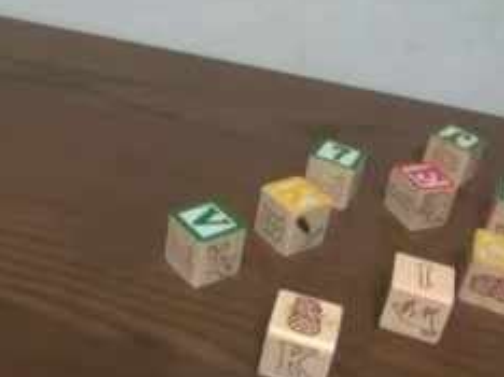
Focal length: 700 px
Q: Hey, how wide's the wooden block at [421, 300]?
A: 2.9 cm
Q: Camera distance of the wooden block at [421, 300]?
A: 33.8 cm
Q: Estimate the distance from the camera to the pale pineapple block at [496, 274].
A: 36.7 cm
